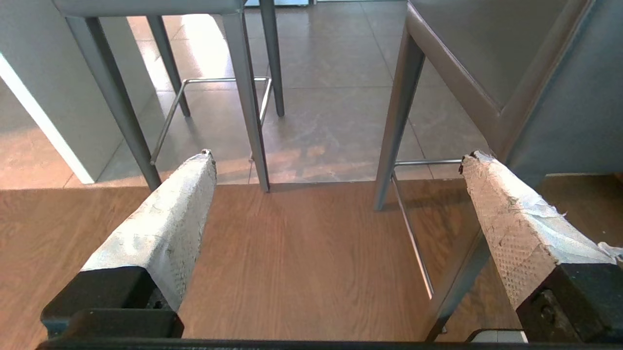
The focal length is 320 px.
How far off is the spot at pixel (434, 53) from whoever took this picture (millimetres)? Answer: Around 454 mm.
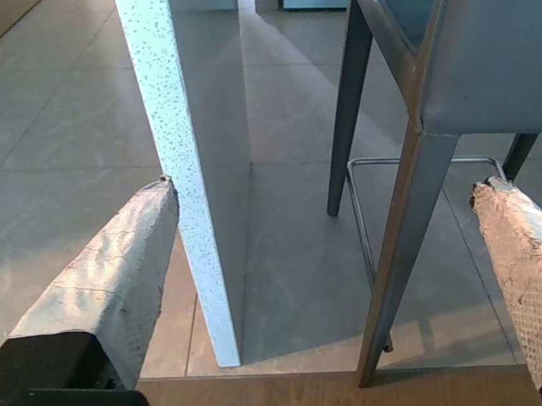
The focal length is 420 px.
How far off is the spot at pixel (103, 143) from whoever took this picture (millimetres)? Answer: Around 1266 mm.
